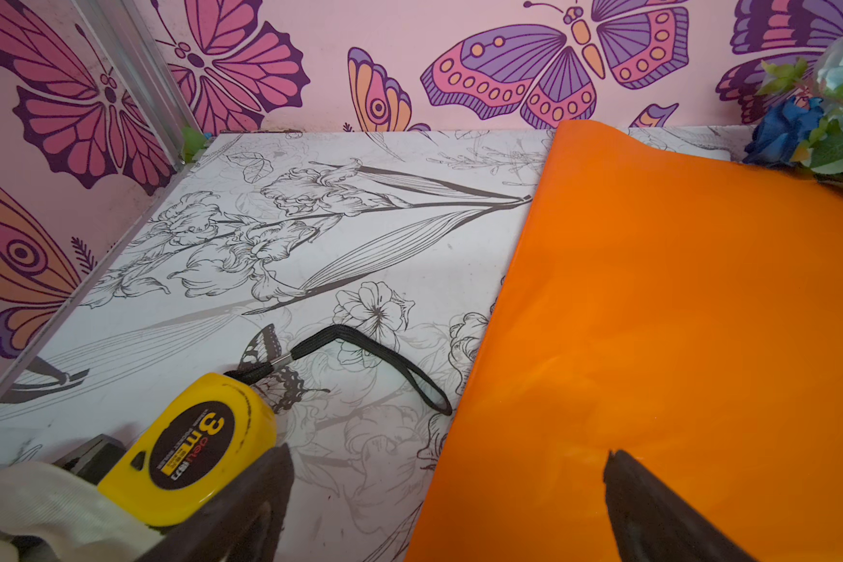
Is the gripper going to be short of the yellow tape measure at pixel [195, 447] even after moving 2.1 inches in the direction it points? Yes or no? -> No
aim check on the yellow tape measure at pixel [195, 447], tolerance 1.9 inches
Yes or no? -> No
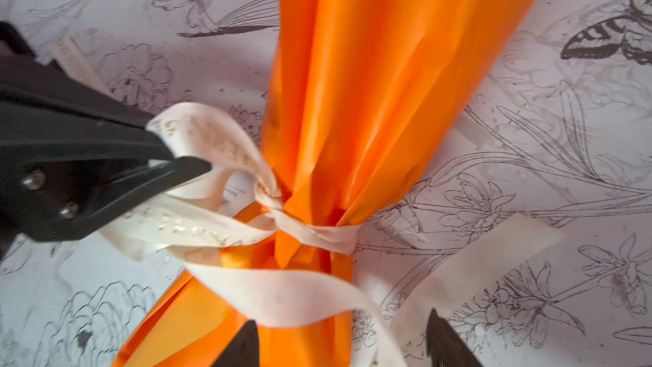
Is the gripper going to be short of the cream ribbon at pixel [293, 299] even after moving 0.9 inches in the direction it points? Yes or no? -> Yes
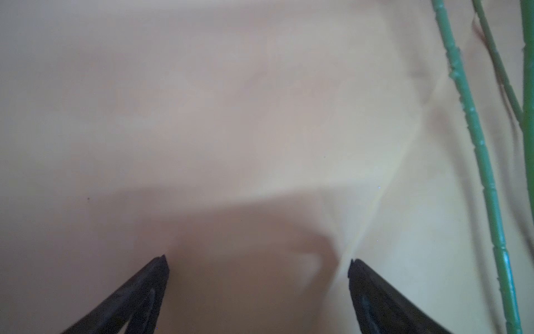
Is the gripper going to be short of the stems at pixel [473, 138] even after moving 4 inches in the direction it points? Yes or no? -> No
